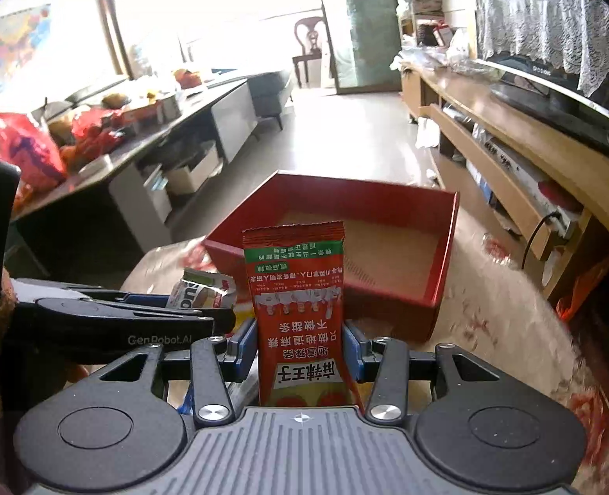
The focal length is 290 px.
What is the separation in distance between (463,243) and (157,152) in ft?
3.054

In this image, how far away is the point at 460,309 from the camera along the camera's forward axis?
0.277 meters

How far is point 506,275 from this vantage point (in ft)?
0.959

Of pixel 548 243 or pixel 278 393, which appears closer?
pixel 278 393

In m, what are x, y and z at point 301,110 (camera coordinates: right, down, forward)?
(-0.018, -1.049, 2.065)

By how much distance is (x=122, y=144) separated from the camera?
772mm

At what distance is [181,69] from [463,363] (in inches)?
82.99

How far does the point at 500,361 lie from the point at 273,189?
0.378m

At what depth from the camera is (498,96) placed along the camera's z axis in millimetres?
548

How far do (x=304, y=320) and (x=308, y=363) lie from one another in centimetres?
1.9

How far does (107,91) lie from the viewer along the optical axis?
1.757 metres

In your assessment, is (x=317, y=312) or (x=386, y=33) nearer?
(x=317, y=312)

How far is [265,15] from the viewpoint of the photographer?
2.687 m

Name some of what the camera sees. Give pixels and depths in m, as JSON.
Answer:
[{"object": "red sachet", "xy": [298, 308], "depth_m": 0.127}]

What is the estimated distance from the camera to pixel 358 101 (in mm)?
2071

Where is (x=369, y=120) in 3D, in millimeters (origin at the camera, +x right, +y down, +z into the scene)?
(399, -782, 1649)

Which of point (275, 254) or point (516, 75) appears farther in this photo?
point (516, 75)

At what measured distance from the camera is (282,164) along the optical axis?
130.8cm
